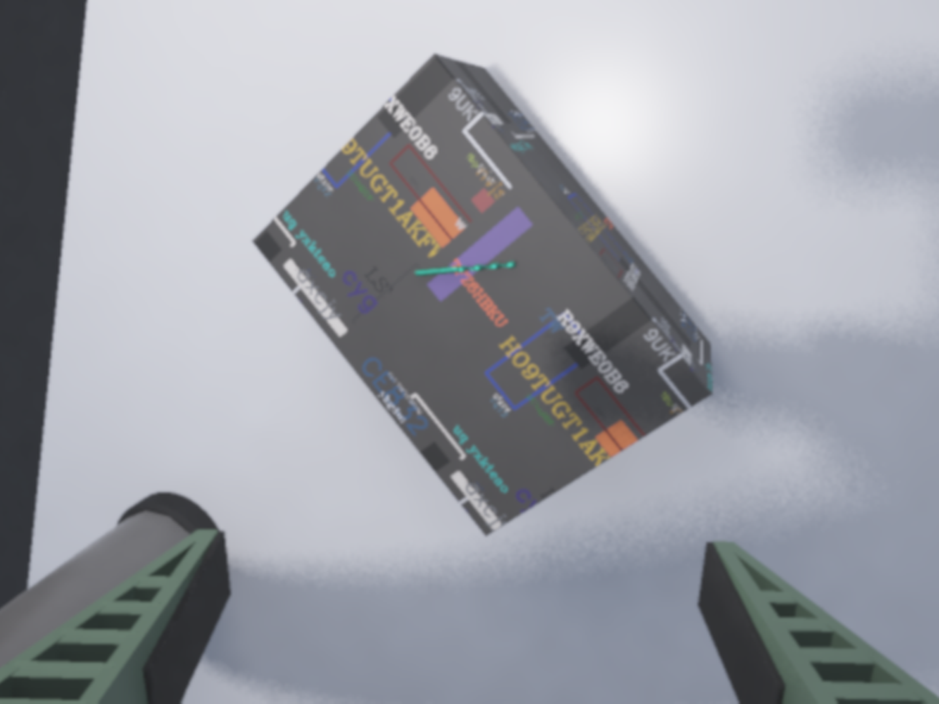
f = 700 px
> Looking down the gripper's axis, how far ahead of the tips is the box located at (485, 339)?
I'd say 19.9 cm.
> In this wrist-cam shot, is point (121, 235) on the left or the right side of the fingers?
That's left.
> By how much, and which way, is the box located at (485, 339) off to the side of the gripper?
0.8 cm to the right or so.
